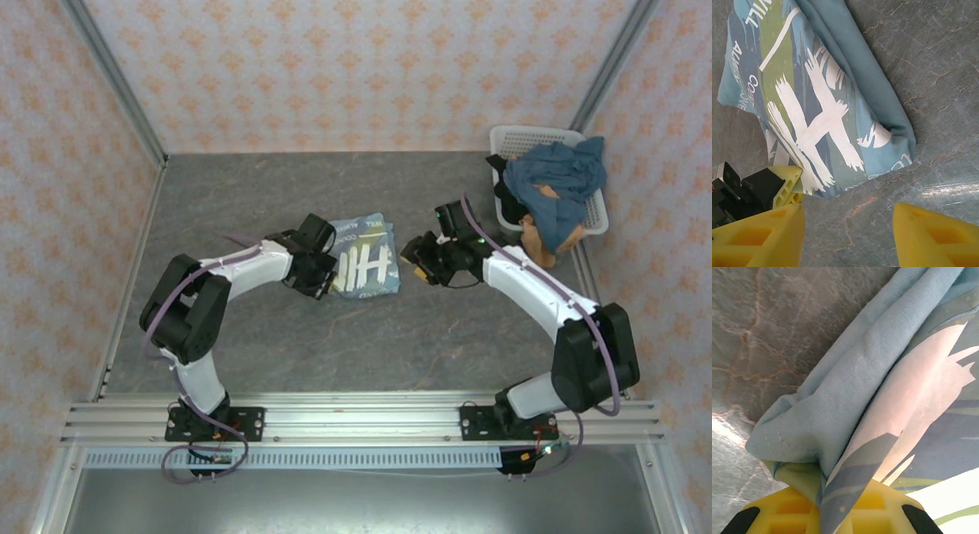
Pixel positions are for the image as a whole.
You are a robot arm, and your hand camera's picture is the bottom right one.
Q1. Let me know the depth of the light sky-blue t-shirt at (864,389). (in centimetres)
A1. Somewhere near 6.1 centimetres.

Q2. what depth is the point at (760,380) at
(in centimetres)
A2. I'd say 7.7 centimetres.

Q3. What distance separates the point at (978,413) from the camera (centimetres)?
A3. Estimated at 11.8 centimetres.

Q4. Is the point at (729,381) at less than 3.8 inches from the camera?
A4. yep

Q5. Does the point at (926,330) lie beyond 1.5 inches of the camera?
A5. yep

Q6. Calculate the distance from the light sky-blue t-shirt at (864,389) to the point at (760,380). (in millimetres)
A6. My estimate is 39 millimetres.

